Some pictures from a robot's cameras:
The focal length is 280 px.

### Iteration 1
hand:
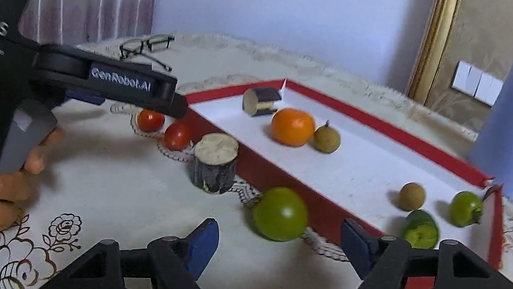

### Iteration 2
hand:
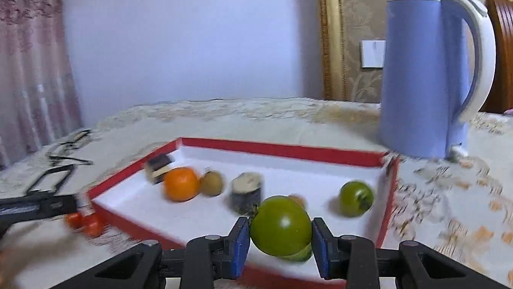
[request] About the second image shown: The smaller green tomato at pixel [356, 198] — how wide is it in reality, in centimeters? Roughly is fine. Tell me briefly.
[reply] Around 3 centimeters, I'd say.
